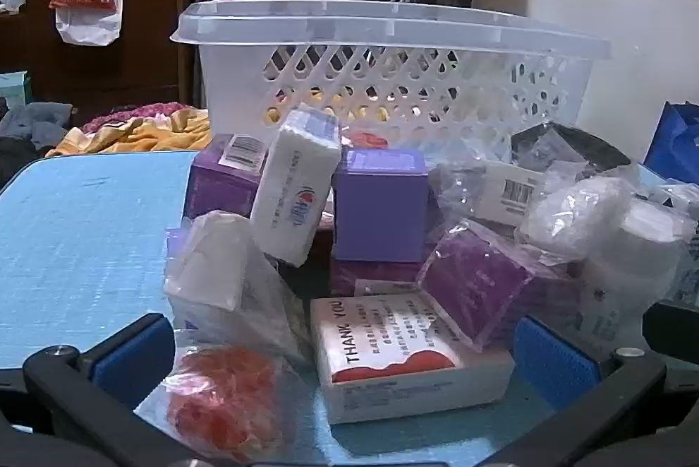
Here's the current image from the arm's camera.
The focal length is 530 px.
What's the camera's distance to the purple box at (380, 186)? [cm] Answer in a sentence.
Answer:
Relative to the camera, the purple box at (380, 186) sits at a depth of 21.8 cm.
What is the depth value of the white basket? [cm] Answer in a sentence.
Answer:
The distance between the camera and the white basket comes out to 29.9 cm.
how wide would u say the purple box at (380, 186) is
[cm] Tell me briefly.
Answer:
The purple box at (380, 186) measures 3.9 cm across.
